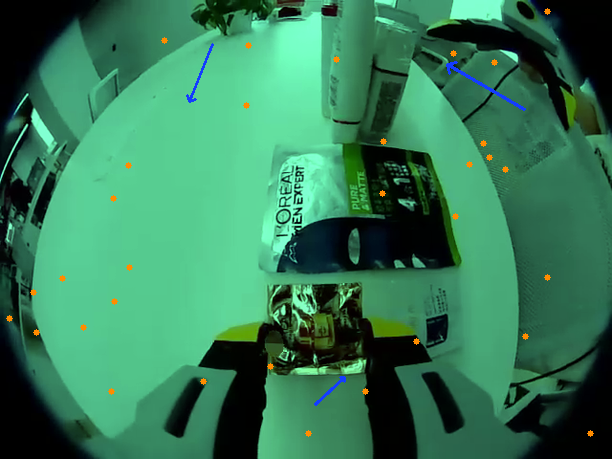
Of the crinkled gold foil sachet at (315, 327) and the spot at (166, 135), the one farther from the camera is the spot at (166, 135).
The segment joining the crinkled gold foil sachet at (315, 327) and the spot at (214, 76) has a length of 44.6 centimetres.
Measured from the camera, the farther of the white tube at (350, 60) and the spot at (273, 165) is the spot at (273, 165).
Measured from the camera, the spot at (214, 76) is 28.0 centimetres away.
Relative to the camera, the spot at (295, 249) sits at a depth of 13.8 centimetres.
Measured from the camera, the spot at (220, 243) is 14.3 centimetres away.
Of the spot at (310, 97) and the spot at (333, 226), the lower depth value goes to the spot at (333, 226).
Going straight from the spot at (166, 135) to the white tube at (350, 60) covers 25.3 centimetres.
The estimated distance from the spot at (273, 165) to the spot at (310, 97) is 12.2 centimetres.
